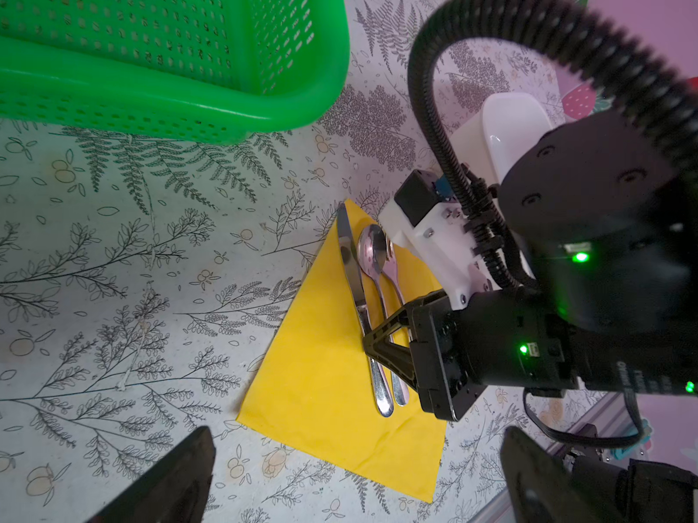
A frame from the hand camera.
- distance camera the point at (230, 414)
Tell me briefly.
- Estimated at 0.207 meters.
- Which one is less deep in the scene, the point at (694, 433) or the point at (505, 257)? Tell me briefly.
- the point at (505, 257)
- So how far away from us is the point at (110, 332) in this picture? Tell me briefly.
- About 0.182 meters.
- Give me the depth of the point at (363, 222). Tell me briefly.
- 0.287 meters, roughly.
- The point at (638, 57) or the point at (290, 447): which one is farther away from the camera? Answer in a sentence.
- The more distant is the point at (290, 447).
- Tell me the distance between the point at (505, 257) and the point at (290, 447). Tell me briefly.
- Looks like 0.204 meters.
